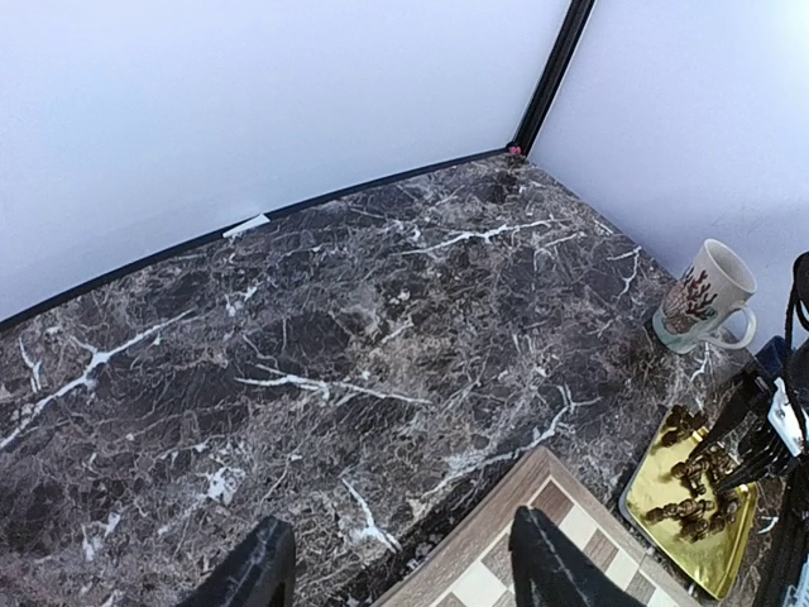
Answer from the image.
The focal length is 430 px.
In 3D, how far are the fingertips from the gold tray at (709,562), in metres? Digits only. 0.435
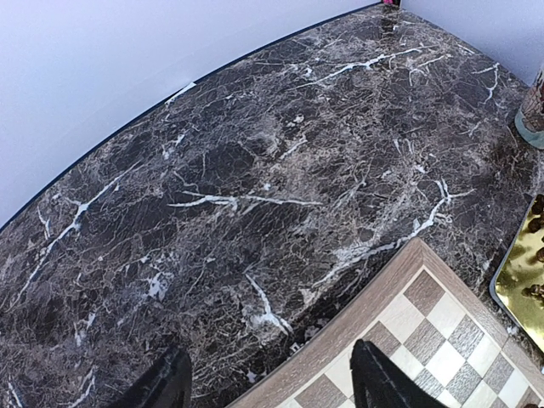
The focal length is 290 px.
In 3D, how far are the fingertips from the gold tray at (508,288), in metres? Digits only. 0.295
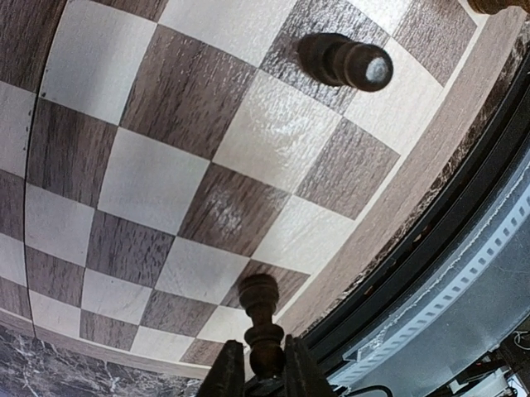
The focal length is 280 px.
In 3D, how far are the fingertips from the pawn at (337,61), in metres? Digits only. 0.093
